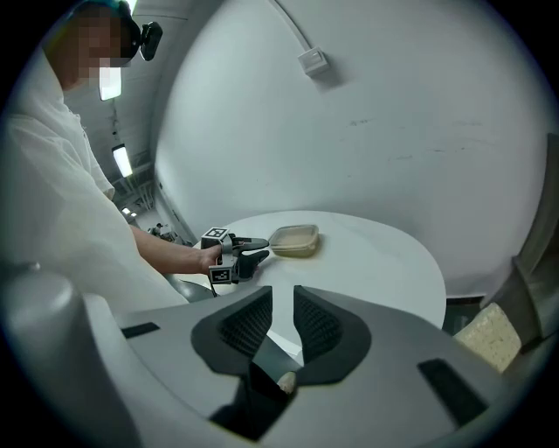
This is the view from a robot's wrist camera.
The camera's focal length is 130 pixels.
Looking at this photo, is the container @ 294,240 or pixel 226,257 farther from where the picture was taken?
Answer: the container @ 294,240
Tell me how far into the scene pixel 211,137 sits, measured from the camera. (in centimetres)
Answer: approx. 77.3 cm
does pixel 216,127 sit closer to the lens than pixel 230,302 does
Answer: no
How far back from the lens is pixel 182,259? (in centimetres)
Answer: approx. 29.3 cm
Estimate the camera's range to pixel 205,175. (in centimetres)
Answer: approx. 106.8 cm
How far back from the lens is pixel 369,135? (in centimetres)
Answer: approx. 34.4 cm
Next, the distance between the container @ 294,240 and pixel 226,257. (in centimetres)
Answer: approx. 20.2 cm
